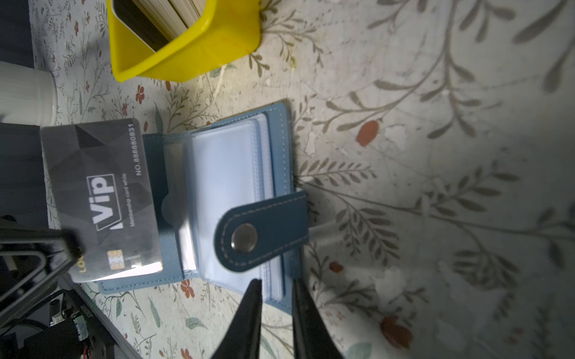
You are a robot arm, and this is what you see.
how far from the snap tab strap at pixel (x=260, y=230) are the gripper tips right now 3.9 centimeters.
